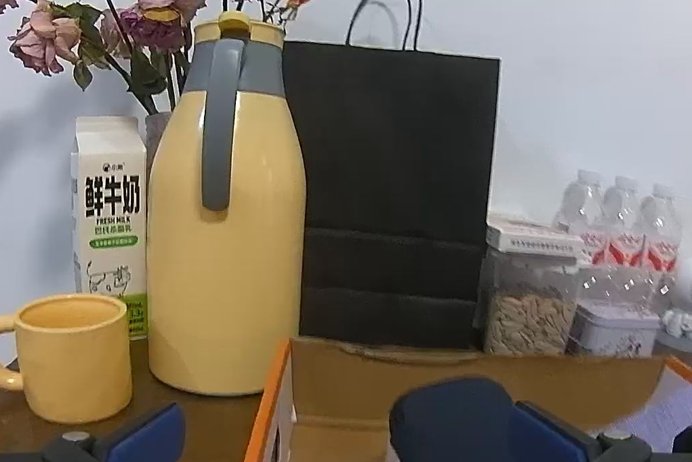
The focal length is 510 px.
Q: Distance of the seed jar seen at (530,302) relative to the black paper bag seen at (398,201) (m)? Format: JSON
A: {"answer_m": 0.180}
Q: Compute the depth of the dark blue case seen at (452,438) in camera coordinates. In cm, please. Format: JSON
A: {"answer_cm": 22.5}
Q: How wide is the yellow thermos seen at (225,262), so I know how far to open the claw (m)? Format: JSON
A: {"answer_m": 0.131}
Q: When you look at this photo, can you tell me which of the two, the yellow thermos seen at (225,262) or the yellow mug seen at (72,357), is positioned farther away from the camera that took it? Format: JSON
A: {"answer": "yellow thermos"}
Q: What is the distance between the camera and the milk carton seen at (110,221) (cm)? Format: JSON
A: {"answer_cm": 45.9}
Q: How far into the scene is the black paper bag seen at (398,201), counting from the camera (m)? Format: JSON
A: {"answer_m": 0.519}
